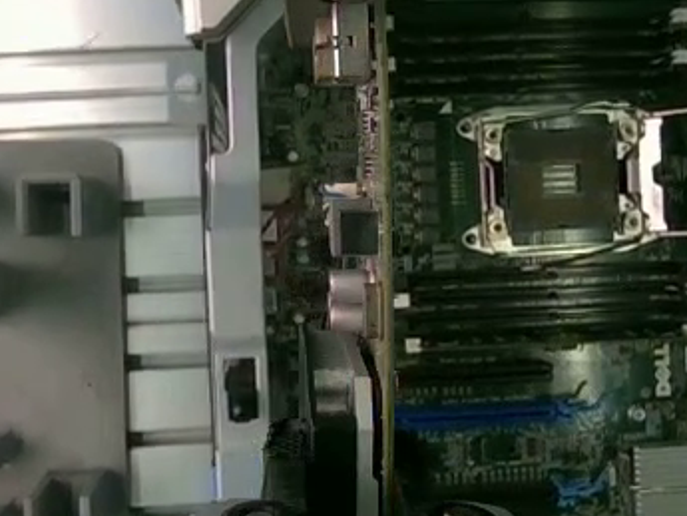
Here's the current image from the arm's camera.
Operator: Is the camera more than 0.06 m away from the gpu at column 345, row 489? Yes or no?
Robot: Yes.
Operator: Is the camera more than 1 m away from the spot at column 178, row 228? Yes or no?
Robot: No.
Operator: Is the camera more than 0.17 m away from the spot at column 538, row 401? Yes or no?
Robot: Yes.
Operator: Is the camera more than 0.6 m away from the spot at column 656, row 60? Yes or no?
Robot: No.
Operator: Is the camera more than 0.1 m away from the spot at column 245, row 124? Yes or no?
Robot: Yes.
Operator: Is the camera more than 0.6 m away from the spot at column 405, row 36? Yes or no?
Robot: No.
